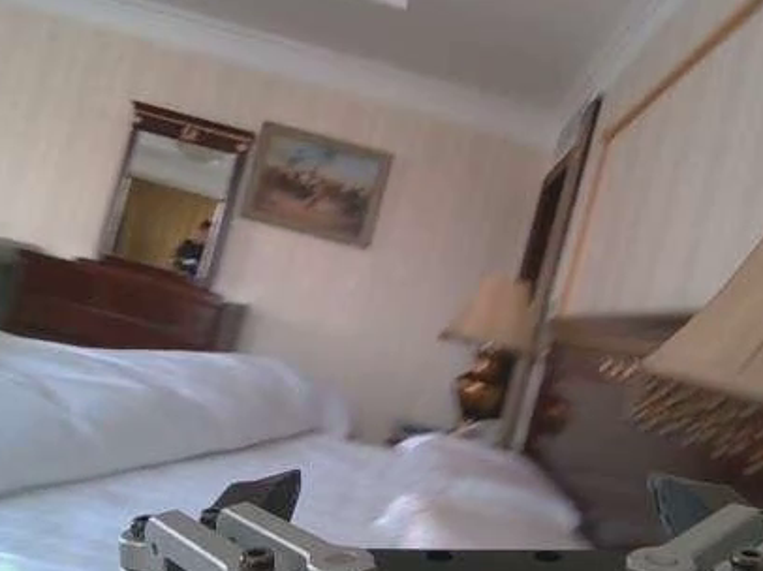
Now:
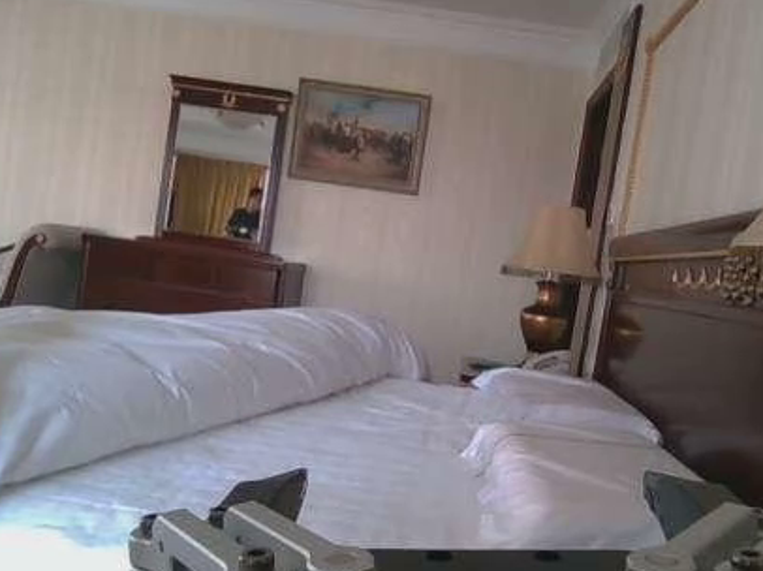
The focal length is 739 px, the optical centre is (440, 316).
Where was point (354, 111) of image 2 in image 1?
[314, 160]
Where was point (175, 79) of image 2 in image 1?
[138, 106]
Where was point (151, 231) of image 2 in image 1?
[92, 254]
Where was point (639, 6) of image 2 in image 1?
[600, 97]
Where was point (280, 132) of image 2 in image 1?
[238, 171]
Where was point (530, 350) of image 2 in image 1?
[463, 416]
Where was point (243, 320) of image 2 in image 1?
[169, 361]
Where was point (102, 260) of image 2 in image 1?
[36, 277]
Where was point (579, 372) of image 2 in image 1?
[508, 444]
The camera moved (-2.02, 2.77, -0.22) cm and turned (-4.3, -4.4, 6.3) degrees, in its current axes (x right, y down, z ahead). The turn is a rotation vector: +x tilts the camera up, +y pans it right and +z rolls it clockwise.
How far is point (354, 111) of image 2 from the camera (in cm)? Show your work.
Same point in image 1: (314, 160)
Lens distortion: small
Without the rotation = (314, 160) rotated by (4.3, 4.4, -6.3) degrees = (350, 115)
Parallax in x = 350 - 354 = -4 px, too small to triangulate
Estimated depth ≈ 442.3 cm
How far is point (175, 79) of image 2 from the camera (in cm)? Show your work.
Same point in image 1: (138, 106)
Lens distortion: small
Without the rotation = (138, 106) rotated by (4.3, 4.4, -6.3) degrees = (173, 83)
Parallax in y = 83 - 79 = 4 px, too small to triangulate
Estimated depth ≈ 435.9 cm
